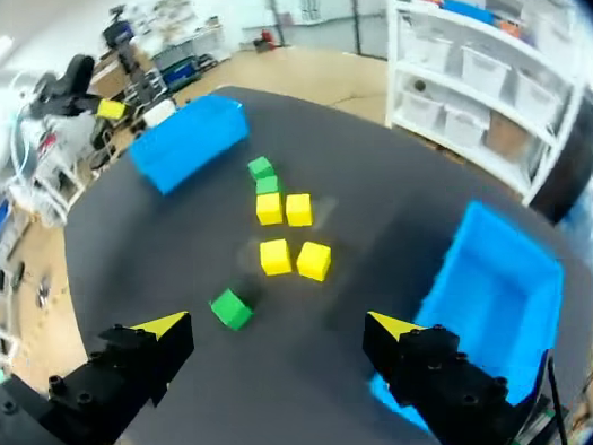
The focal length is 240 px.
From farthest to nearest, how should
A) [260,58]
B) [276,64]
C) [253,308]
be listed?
[260,58] > [276,64] > [253,308]

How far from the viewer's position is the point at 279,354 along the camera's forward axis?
228 millimetres

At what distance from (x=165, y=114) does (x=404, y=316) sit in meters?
2.697

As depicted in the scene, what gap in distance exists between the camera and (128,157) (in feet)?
1.806

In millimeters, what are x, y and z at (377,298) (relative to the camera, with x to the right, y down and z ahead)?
(91, 84, 246)

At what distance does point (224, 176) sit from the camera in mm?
408

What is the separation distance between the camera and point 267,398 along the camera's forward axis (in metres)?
0.200

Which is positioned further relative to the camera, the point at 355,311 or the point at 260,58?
the point at 260,58

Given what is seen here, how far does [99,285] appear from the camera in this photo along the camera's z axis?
1.033ft

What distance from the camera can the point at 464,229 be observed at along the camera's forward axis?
7.93 inches

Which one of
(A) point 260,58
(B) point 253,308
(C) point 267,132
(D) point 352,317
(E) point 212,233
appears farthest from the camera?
(A) point 260,58

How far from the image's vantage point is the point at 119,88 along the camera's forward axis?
2.720 m

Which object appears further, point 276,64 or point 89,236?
point 276,64

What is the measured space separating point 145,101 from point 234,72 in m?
1.418

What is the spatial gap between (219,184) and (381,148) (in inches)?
11.36

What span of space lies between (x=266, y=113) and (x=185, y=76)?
12.898ft

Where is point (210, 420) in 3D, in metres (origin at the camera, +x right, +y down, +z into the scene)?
(-0.095, 0.223, 0.186)

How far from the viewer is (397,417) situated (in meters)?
0.165

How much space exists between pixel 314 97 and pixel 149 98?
6.041 feet

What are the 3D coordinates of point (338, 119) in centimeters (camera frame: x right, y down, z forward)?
(8.8, -21.5, 45.9)

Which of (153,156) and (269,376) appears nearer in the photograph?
(269,376)

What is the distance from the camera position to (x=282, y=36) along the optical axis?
316.1 centimetres

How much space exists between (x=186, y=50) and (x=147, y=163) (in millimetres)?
4350
